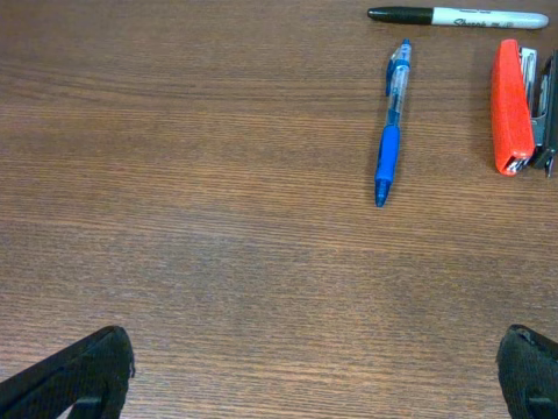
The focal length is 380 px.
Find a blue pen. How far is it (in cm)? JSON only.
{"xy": [396, 71], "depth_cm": 26.7}
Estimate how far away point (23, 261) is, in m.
0.22
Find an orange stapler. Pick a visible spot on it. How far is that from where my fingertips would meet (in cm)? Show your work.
Where the fingertips would meet: at (315, 344), depth ~ 9.5 cm
Orange stapler: at (523, 115), depth ~ 22.6 cm
Ahead = object depth - fingertip depth = 22.6 - 9.5 = 13.1 cm
Right of the fingertips ~ 12.4 cm
Down from the fingertips ~ -9.1 cm
Distance = sqrt(ahead**2 + right**2 + down**2) = sqrt(13.1**2 + 12.4**2 + (-9.1)**2) = 20.2 cm
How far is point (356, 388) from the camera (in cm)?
18.3
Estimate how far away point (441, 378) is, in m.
0.18
